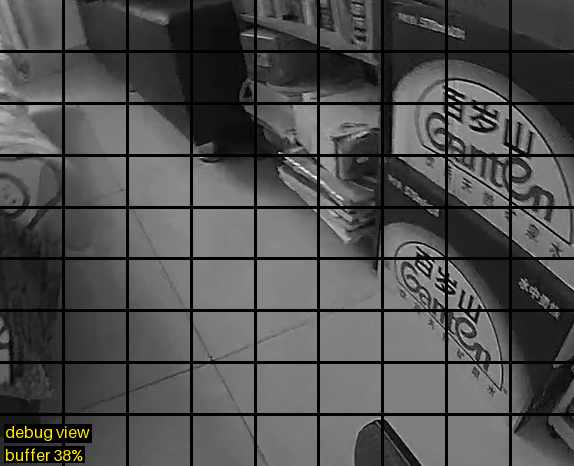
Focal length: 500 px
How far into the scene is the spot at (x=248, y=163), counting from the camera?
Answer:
1216 mm
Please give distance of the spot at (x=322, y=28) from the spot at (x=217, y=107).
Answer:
368 mm
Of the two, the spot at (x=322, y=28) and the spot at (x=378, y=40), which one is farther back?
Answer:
The spot at (x=322, y=28)
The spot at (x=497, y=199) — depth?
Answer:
562 mm
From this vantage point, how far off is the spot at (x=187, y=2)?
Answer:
1078 mm
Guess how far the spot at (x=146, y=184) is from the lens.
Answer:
1162 mm
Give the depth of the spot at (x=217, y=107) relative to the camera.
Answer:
1135 mm
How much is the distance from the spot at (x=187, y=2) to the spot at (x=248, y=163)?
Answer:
422 mm
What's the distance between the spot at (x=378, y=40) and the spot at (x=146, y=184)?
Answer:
711 mm
